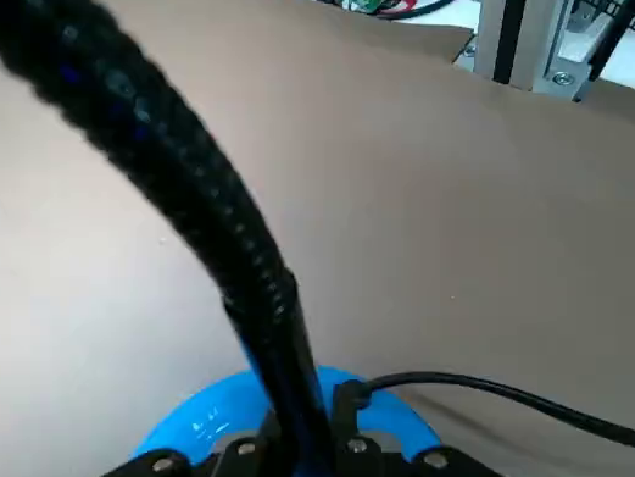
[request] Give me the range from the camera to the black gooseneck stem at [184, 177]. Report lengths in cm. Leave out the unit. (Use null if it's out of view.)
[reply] 5.3
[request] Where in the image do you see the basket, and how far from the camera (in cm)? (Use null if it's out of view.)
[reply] null
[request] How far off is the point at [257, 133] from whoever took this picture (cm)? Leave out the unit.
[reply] 28.6
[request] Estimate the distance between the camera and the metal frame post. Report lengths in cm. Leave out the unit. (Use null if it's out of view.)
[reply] 23.0
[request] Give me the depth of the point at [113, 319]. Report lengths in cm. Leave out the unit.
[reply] 23.1
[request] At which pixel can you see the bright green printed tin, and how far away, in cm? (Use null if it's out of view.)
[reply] null
